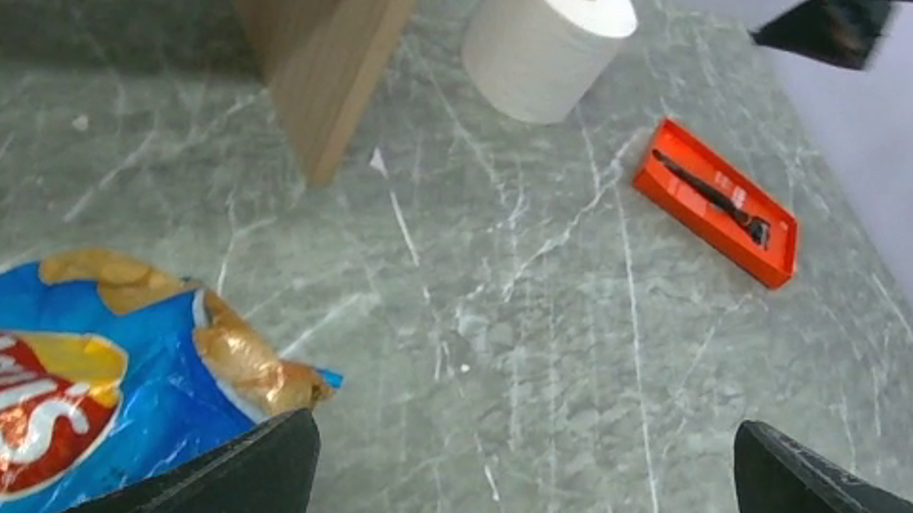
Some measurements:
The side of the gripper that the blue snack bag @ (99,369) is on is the left.
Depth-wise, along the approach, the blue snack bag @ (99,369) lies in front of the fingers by 3 inches.
